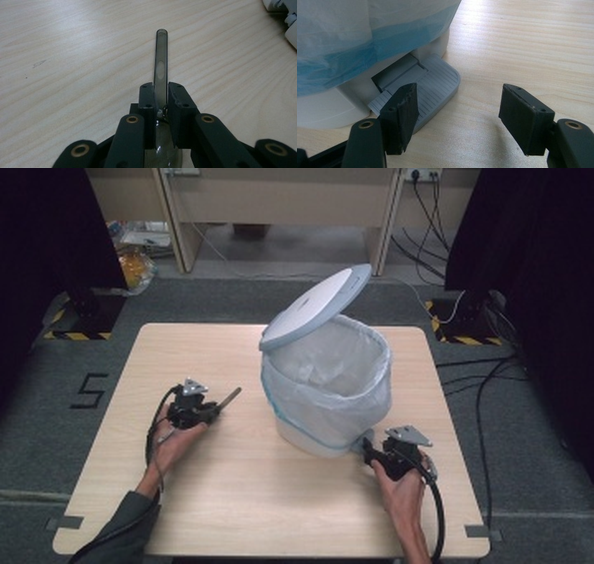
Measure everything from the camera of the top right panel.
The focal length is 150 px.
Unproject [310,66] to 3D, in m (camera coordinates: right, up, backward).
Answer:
(-0.054, 0.007, -0.061)

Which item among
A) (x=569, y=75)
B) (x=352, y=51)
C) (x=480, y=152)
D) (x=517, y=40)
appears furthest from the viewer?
(x=517, y=40)

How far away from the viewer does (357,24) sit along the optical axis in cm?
6.1

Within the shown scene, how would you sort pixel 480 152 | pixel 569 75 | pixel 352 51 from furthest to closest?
pixel 569 75
pixel 480 152
pixel 352 51

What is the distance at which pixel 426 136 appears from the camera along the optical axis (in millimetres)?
113

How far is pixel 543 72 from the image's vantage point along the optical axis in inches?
5.76

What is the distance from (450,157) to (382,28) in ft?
0.30

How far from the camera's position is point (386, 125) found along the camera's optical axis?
6.7cm

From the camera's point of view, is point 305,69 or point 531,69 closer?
point 305,69

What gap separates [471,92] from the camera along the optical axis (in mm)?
135

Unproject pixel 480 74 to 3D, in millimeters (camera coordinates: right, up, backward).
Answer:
(34, 9, -147)

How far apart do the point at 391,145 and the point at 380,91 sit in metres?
0.05

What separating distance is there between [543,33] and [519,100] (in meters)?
0.15

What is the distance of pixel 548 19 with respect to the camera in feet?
0.65

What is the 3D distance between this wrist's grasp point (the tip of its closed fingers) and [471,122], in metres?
0.03

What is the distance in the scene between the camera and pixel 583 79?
0.14 m

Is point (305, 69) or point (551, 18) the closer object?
point (305, 69)

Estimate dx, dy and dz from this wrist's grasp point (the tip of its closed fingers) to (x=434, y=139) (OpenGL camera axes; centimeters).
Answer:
(-1.7, -3.4, 0.0)

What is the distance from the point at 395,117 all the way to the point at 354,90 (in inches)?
1.40

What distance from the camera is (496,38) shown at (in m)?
0.18

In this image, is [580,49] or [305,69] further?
[580,49]

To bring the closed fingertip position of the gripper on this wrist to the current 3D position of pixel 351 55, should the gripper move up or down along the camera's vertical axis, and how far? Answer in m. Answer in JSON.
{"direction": "up", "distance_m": 0.018}

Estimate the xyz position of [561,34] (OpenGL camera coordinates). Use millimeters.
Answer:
(138, 58, -179)

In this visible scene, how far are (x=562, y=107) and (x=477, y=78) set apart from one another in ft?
0.24

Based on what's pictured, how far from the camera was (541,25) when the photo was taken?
0.19 metres

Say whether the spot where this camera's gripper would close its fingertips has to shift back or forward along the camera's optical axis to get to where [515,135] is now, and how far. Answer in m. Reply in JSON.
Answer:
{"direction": "back", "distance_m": 0.032}

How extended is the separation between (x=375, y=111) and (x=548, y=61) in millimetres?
165
